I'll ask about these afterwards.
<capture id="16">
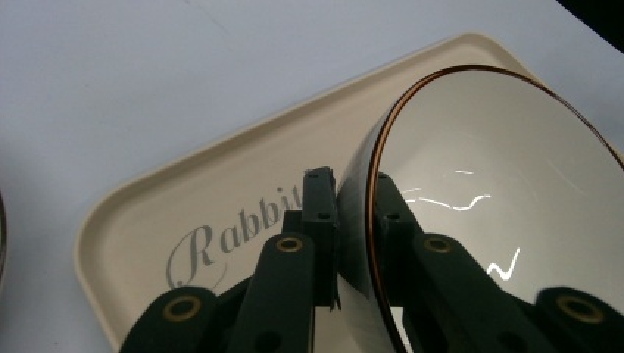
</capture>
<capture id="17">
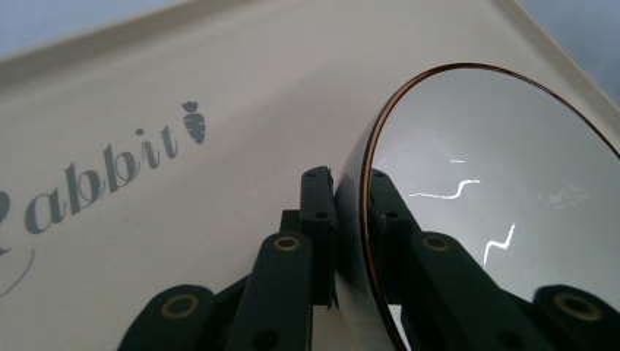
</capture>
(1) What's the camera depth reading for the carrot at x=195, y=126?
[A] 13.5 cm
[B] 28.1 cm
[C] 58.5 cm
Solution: A
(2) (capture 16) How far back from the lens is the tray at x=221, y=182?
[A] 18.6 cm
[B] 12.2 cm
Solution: A
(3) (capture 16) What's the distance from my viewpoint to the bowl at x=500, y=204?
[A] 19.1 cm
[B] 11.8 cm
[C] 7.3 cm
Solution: B
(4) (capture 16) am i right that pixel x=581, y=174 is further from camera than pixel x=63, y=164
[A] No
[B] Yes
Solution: A
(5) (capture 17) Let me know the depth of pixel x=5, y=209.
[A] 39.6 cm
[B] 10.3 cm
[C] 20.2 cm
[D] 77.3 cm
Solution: B
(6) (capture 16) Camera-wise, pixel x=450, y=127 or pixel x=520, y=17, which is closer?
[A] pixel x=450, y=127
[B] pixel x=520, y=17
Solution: A
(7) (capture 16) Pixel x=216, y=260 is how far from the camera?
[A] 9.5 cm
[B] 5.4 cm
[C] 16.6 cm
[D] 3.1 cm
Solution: C
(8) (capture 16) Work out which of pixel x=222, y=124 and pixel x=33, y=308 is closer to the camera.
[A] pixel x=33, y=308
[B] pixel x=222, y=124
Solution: A
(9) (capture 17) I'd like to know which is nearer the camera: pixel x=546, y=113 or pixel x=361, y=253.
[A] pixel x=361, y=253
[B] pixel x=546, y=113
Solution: A
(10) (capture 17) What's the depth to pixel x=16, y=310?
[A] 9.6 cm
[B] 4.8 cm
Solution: A
